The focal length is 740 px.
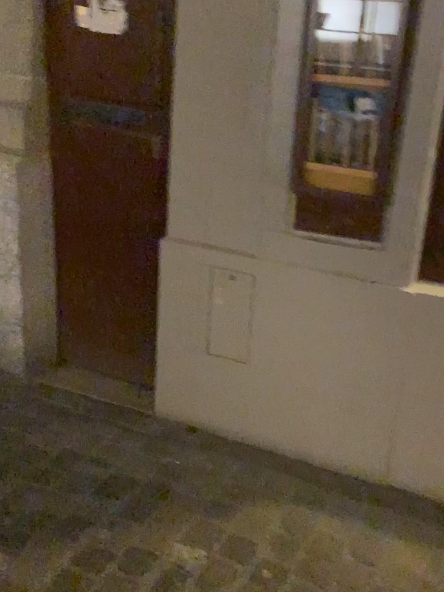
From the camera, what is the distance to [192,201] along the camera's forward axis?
7.27 feet

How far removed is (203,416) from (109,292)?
577mm

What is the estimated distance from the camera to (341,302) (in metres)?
2.08

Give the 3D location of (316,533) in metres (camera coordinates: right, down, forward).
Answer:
(0.26, 0.65, 1.99)

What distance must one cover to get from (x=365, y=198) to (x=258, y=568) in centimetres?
101

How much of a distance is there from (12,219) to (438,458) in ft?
5.21

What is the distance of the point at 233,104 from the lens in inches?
81.8

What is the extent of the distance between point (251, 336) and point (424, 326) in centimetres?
53

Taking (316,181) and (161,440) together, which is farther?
(161,440)

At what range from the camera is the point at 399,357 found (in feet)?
6.75

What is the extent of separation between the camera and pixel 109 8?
229cm

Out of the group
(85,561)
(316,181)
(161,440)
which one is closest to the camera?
(85,561)

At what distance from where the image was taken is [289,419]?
2.27 metres

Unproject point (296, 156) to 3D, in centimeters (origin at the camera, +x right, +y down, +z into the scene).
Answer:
(21, -39, 203)

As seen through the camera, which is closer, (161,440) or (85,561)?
(85,561)

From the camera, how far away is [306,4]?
1890 millimetres

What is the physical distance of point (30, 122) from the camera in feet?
8.10

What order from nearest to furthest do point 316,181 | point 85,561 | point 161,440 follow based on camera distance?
1. point 85,561
2. point 316,181
3. point 161,440

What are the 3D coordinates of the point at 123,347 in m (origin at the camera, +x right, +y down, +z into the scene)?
(-0.35, 0.18, 2.68)

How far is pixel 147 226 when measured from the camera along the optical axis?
246cm

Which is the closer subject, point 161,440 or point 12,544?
point 12,544

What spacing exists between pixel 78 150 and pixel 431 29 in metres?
1.26

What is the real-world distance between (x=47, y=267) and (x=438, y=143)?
1.47m
